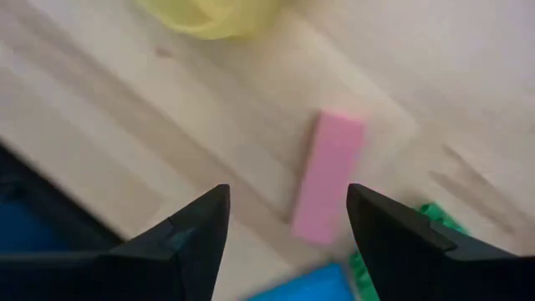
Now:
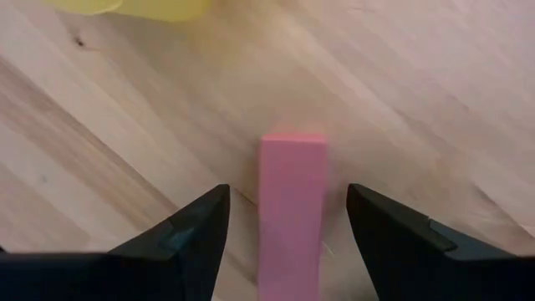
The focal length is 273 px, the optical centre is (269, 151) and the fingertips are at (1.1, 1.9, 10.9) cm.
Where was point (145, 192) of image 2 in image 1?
[211, 164]
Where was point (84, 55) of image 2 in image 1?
[163, 62]
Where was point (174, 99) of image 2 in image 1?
[235, 93]
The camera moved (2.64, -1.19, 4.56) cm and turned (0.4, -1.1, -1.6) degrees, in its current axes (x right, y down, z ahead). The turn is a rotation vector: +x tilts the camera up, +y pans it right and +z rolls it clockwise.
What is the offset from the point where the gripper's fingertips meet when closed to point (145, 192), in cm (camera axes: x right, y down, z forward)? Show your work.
Match in image 1: (211, 164)
Lens distortion: small
With the camera's turn undone = (211, 164) rotated by (-0.4, 1.1, 1.6) degrees = (216, 164)
Parallax in x = 216 - 145 = 71 px
Pixels from centre = 216 - 269 = -53 px
Depth = (focal length · move right - pixels from centre · move ahead) / parallax = (273 · 2.64 - (-53) · 4.56) / 71 = (720.72 - (-241.68)) / 71 = 962.4 / 71 = 13.6 cm
Right of the camera = (x - centre x) · depth / focal length = (145 - 269) · 13.6 / 273 = -6.2 cm
Down from the camera = (y - centre y) · depth / focal length = (192 - 151) · 13.6 / 273 = 2.0 cm
Offset = (right, down, depth) - fingertips = (-6.2, 2.0, 13.6) - (1.1, 1.9, 10.9) = (-7.3, 0.1, 2.7) cm
Between the fingers? no
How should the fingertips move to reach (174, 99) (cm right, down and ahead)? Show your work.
Match in image 1: (235, 93)
Lens distortion: small
With the camera's turn undone = (235, 93) rotated by (-0.4, 1.1, 1.6) degrees = (242, 94)
Parallax in x = 242 - 174 = 68 px
Pixels from centre = 242 - 269 = -27 px
Depth = (focal length · move right - pixels from centre · move ahead) / parallax = (273 · 2.64 - (-27) · 4.56) / 68 = (720.72 - (-123.12)) / 68 = 843.84 / 68 = 12.4 cm
Right of the camera = (x - centre x) · depth / focal length = (174 - 269) · 12.4 / 273 = -4.3 cm
Down from the camera = (y - centre y) · depth / focal length = (99 - 151) · 12.4 / 273 = -2.4 cm
Offset = (right, down, depth) - fingertips = (-4.3, -2.4, 12.4) - (1.1, 1.9, 10.9) = (-5.4, -4.3, 1.5) cm
Between the fingers? no
